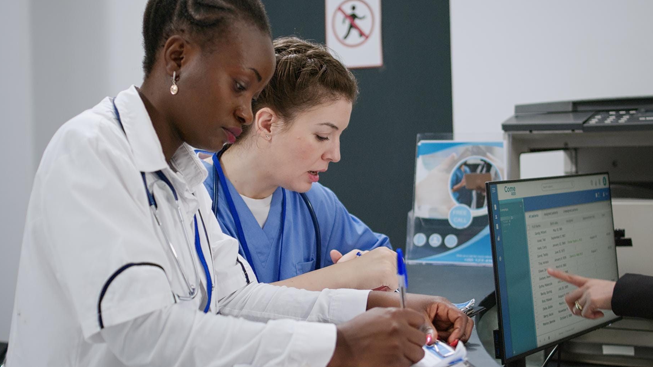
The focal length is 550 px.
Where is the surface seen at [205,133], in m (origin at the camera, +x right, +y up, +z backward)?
(-0.19, 0.08, -0.88)

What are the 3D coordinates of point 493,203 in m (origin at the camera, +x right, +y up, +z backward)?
(0.29, -0.04, -0.99)

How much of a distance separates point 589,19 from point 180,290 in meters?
1.93

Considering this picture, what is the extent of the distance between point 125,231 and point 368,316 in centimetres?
35

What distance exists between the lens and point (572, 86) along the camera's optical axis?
7.03 feet

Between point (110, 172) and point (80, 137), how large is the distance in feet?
0.21

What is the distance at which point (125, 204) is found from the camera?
0.72m

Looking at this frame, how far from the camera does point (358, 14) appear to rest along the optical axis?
2.40 meters

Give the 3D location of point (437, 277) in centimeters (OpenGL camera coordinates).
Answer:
(31, -26, -154)

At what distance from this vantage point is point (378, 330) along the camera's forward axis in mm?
754

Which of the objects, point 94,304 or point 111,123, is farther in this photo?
point 111,123

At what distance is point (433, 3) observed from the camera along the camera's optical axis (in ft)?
7.55

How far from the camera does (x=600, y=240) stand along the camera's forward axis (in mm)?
1259

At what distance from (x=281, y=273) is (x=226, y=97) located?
0.63 m

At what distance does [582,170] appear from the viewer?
1715mm

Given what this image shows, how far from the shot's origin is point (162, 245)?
2.66 feet

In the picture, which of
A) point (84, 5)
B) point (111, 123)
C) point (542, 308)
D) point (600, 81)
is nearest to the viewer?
point (111, 123)

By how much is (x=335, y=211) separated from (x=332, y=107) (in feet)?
1.12

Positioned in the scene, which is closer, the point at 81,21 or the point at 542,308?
the point at 542,308

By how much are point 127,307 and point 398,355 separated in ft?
1.17

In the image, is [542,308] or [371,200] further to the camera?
[371,200]

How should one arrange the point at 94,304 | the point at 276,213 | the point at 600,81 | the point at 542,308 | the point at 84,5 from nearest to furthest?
the point at 94,304 < the point at 542,308 < the point at 276,213 < the point at 600,81 < the point at 84,5

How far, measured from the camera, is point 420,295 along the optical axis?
41.3 inches
